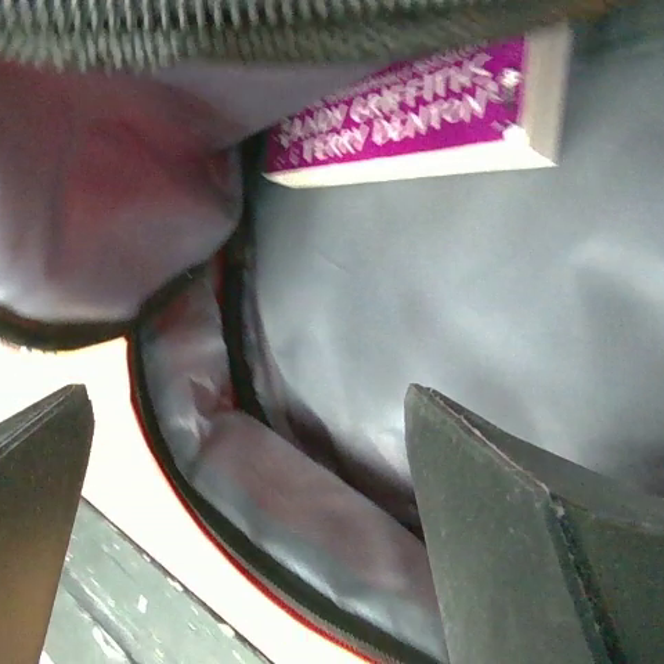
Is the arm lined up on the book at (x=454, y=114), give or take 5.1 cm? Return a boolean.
false
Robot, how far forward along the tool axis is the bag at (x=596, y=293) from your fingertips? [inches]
2.5 in
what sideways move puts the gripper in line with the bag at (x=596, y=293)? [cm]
right 13.1 cm
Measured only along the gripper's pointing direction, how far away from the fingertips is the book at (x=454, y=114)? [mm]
115 mm
